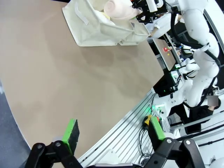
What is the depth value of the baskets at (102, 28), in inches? 16.3
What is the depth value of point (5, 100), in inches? 9.1
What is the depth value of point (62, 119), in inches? 12.5
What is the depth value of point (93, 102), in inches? 16.4
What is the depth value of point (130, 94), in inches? 23.3
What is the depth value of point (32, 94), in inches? 10.9
